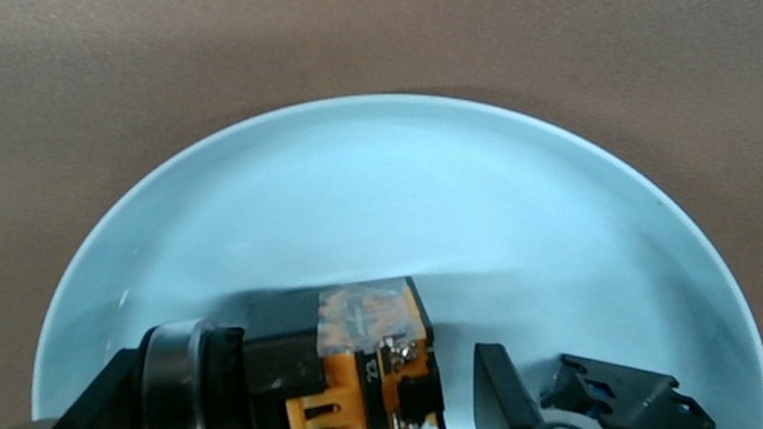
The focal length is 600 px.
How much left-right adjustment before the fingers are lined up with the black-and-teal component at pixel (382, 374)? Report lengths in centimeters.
Lining my fingers up with the black-and-teal component at pixel (382, 374) takes a sideways move of 1.7 cm to the right.
